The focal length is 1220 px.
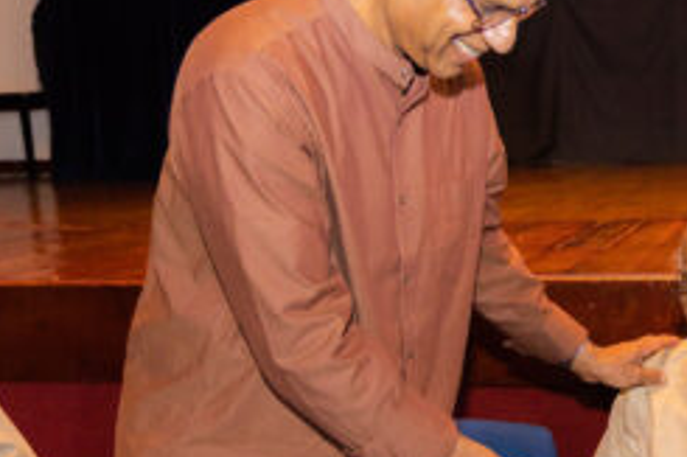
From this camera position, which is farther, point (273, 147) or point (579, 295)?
point (579, 295)

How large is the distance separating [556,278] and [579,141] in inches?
192

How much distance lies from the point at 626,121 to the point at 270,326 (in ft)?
20.6

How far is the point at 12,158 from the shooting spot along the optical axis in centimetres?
968

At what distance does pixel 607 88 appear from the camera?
762cm

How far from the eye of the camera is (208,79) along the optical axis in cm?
174

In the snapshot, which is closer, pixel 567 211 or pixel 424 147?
pixel 424 147

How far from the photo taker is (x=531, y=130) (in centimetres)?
779

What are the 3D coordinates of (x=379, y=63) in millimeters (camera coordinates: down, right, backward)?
(-245, 57, -1835)

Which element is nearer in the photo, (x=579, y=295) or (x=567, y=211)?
(x=579, y=295)

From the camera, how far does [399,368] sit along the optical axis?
192cm

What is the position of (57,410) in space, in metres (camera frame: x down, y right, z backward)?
(0.50, -0.78, -3.43)

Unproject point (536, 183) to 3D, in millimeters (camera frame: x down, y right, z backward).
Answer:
(-242, 1040, -6481)

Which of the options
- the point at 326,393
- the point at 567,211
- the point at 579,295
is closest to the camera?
the point at 326,393

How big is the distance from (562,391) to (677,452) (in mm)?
834

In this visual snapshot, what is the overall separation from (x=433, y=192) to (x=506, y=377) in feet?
3.88

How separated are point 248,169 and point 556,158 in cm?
630

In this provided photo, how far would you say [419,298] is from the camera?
1940 mm

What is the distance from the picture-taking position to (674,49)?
7410mm

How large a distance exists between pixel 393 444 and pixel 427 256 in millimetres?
388

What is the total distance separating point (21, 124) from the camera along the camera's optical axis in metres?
9.55

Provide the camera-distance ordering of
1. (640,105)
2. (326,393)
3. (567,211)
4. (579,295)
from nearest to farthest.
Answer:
(326,393), (579,295), (567,211), (640,105)

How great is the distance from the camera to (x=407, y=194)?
75.6 inches
